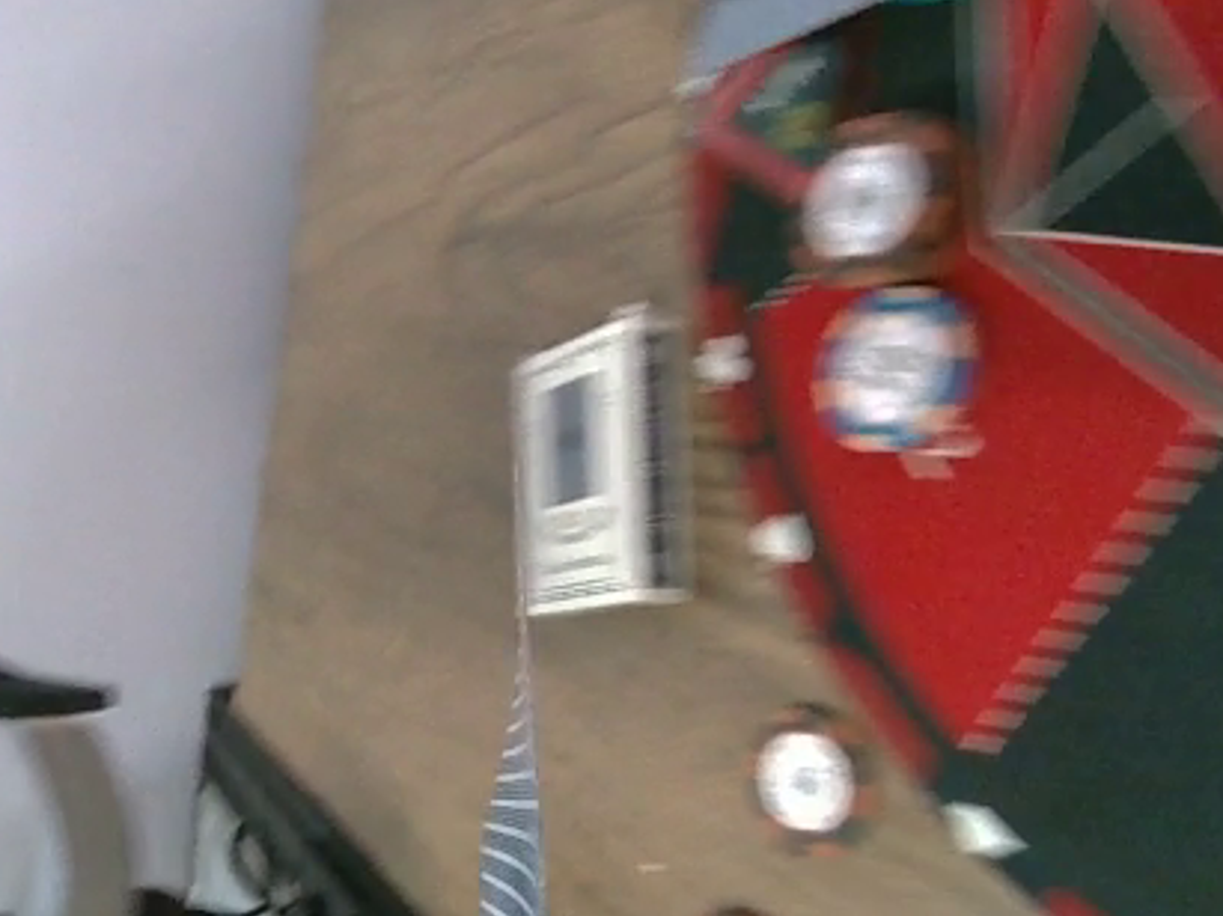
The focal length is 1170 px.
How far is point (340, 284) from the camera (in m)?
0.609
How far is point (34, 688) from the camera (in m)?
0.298
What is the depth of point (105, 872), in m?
0.262
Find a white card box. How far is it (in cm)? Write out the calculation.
Pixel: (602, 420)
Opposite edges: (597, 329), (609, 606)
Span in the image = sqrt((609 - 597)**2 + (606 - 329)**2) = 277 px
Physical span ~ 8.8 cm
Depth = focal length * physical span / span in the image = 1170 * 8.8 / 277 = 37.2 cm
